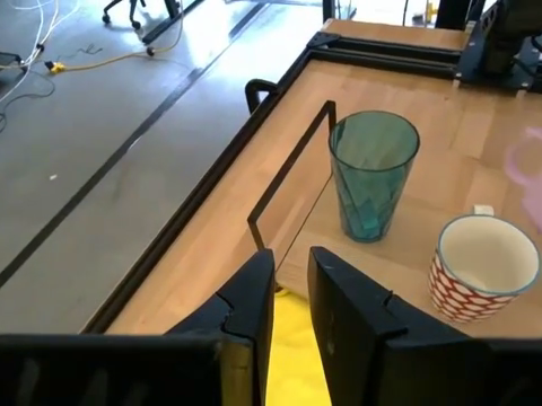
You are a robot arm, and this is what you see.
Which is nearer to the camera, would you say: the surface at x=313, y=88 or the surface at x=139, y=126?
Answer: The surface at x=313, y=88, by the look of it.
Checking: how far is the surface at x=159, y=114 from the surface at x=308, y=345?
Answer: Roughly 2.20 m.
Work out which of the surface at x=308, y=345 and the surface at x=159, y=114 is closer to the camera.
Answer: The surface at x=308, y=345.
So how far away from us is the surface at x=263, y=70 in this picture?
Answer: Roughly 2.57 m.
